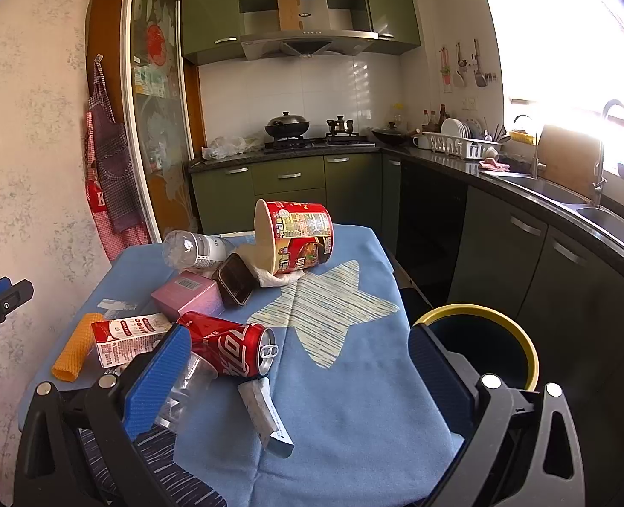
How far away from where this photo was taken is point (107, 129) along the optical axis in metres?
0.801

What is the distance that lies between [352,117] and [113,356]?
2.213 metres

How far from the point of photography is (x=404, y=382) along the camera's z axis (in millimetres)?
241

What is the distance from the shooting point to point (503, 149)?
3.527 feet

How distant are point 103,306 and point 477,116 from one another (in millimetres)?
1889

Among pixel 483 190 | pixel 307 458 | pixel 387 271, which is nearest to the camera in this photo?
pixel 307 458

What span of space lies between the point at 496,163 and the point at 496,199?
0.353 metres

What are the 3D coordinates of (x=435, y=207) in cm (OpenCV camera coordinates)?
(59.6, -21.9, 116.1)

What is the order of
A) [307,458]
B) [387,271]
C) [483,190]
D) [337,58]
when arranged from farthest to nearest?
[337,58] > [483,190] > [387,271] > [307,458]

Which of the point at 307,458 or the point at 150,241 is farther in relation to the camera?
the point at 150,241

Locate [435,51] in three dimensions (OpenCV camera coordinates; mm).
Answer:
(913, -1449, 1323)

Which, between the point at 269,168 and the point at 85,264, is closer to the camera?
the point at 85,264

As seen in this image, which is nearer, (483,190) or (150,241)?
(483,190)

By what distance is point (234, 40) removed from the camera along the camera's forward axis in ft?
4.261

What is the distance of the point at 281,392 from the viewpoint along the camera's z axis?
9.78 inches

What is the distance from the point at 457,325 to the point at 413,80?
2.046 metres

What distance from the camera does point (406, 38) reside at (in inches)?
53.59

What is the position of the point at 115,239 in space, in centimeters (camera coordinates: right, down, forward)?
(-98.1, -7.2, 104.7)

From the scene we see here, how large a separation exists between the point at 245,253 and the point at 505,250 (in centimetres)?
81.3

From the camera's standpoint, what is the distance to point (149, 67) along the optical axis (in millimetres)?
929

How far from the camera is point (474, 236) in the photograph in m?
0.883

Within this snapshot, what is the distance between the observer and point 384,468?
0.532ft

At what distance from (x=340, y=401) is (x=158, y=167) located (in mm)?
1370
